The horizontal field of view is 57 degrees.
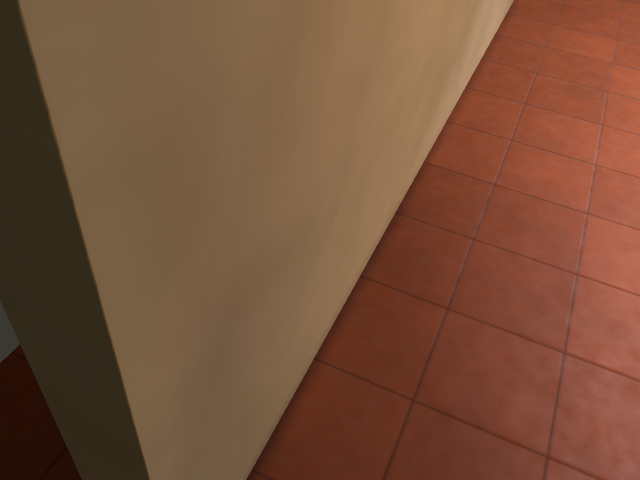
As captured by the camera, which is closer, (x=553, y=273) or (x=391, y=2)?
(x=391, y=2)

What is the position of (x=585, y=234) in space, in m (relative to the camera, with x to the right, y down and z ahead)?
(0.917, -0.019, 2.015)

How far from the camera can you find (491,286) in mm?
1800

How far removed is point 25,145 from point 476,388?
134.3cm

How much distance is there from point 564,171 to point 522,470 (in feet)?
4.295

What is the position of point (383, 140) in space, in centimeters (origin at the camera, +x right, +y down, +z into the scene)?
(15.6, -24.4, 143.4)

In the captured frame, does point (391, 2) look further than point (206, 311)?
Yes

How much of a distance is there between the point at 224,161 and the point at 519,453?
3.669 feet

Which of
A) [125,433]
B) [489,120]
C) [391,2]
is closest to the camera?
[125,433]

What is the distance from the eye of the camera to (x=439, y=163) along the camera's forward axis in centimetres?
225.6

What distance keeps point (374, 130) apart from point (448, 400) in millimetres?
713

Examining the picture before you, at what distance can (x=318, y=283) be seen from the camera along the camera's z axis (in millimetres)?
1309

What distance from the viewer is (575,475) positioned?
54.09 inches

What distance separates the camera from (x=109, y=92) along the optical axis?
0.447m

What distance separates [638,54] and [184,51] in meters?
3.302

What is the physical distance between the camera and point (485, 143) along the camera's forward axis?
2384mm

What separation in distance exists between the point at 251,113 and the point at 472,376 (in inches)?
43.89

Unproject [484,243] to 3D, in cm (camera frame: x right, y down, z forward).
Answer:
(54.7, 1.2, 194.1)

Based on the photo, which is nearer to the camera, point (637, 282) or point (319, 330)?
point (319, 330)

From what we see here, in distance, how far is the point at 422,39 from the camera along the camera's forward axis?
4.778 ft

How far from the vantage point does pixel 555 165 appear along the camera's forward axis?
2308 millimetres

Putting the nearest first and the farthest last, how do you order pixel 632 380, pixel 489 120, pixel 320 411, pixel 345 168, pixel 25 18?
1. pixel 25 18
2. pixel 345 168
3. pixel 320 411
4. pixel 632 380
5. pixel 489 120

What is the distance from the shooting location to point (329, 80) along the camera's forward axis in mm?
911
